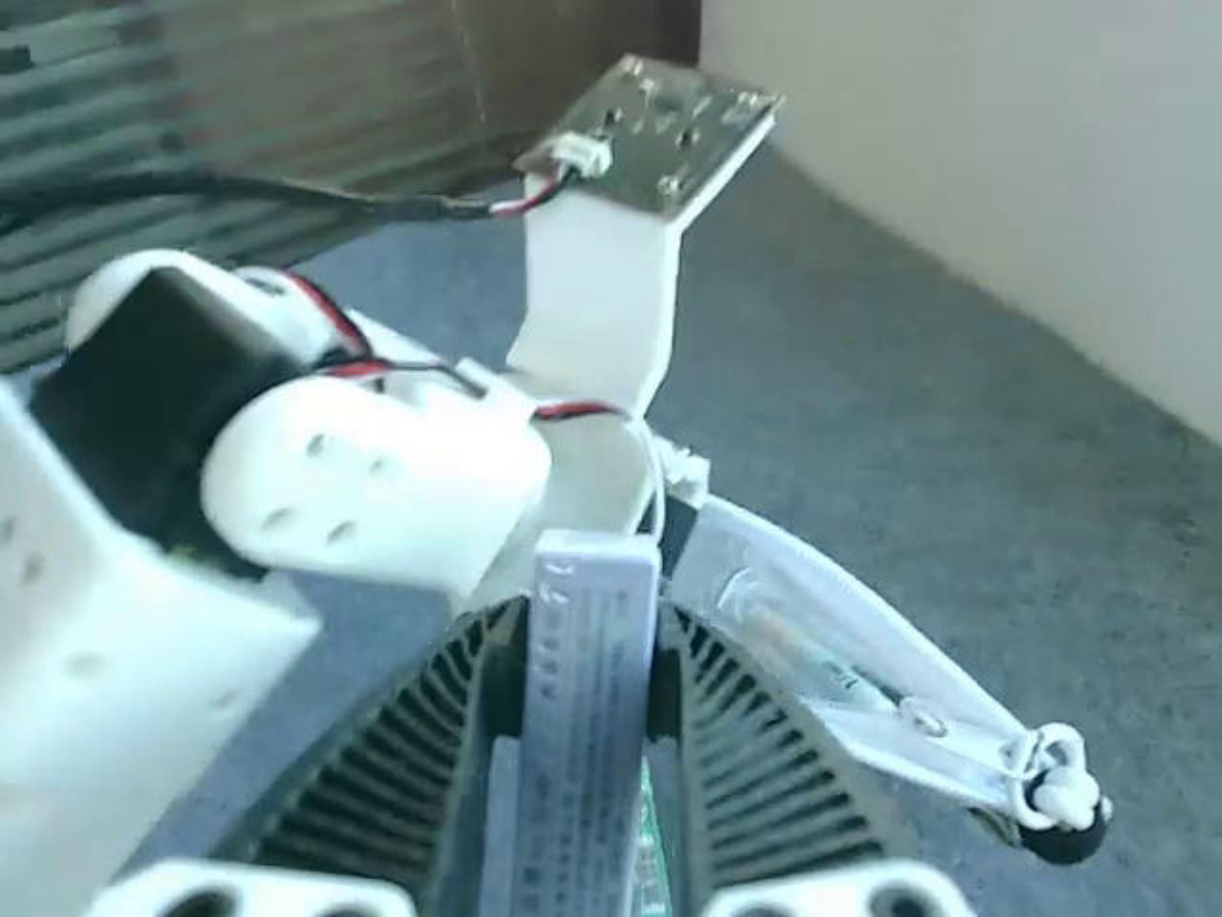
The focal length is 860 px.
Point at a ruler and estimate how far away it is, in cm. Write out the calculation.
Location: (573, 805)
Edges: (521, 722), (643, 730)
Apparent span = √((643 − 521)² + (730 − 722)²) = 122 px
Actual span ≈ 1.6 cm
Depth = focal length × actual span ÷ apparent span = 860 × 1.6 ÷ 122 = 11.3 cm
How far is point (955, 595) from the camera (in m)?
0.42
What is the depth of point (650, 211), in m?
0.17
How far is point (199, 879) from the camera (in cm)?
7.0
